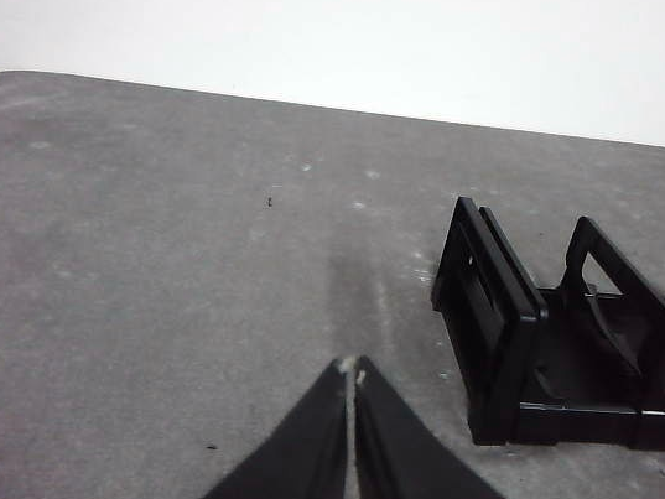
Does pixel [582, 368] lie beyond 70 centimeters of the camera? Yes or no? no
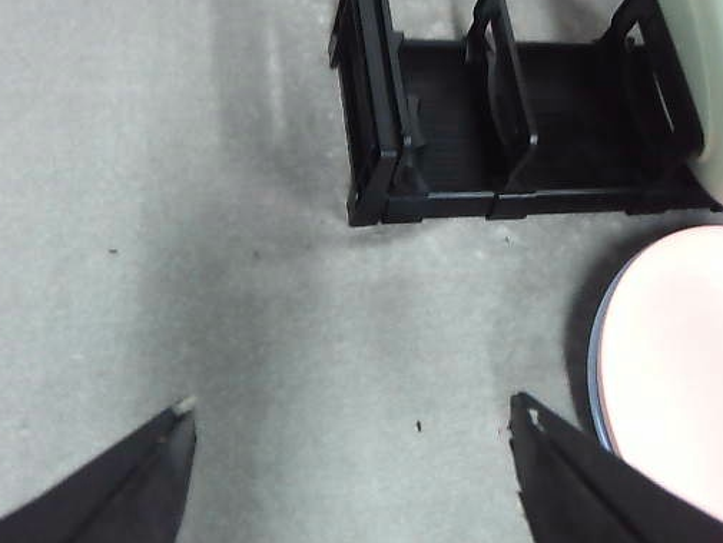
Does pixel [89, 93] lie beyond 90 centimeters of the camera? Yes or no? no
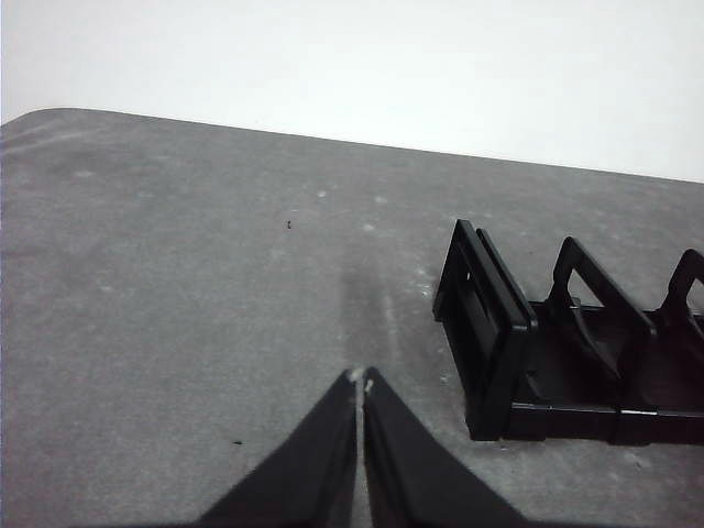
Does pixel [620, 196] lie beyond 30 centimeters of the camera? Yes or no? yes
